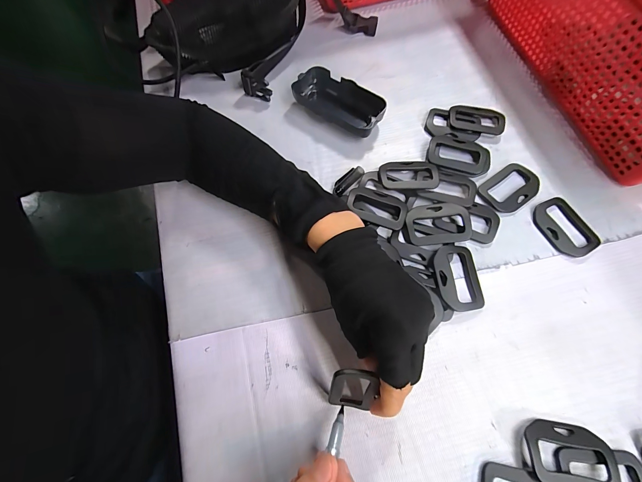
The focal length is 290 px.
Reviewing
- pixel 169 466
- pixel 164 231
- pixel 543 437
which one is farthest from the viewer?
pixel 169 466

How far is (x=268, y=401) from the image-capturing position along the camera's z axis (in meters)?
0.246

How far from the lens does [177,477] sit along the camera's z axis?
35.0 cm

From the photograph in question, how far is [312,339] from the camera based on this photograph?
0.859ft

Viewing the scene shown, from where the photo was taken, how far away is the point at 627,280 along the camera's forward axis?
0.890 feet

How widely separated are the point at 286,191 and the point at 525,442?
0.276 metres

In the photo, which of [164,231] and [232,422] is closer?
[232,422]

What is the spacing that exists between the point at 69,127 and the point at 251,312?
19.0 cm

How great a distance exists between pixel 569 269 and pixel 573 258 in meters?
0.012

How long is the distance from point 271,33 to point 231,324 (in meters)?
0.340

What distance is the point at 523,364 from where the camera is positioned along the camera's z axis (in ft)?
0.816

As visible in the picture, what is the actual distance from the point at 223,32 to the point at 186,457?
1.436 ft

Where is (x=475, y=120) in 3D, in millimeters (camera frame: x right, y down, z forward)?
(179, -139, 338)

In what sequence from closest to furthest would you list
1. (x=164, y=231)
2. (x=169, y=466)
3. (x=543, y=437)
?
1. (x=543, y=437)
2. (x=164, y=231)
3. (x=169, y=466)

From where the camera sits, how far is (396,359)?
180 mm

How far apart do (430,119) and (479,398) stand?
0.294m

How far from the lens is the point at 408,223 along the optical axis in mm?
295

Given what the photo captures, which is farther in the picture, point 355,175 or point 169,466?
point 169,466

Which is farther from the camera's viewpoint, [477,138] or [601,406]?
[477,138]

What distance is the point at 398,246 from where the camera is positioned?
28.6 cm

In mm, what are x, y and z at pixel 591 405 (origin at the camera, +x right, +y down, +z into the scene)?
(220, 134, 237)

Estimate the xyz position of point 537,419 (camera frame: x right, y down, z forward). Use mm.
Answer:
(174, 143, 233)

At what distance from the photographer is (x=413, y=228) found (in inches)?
11.55
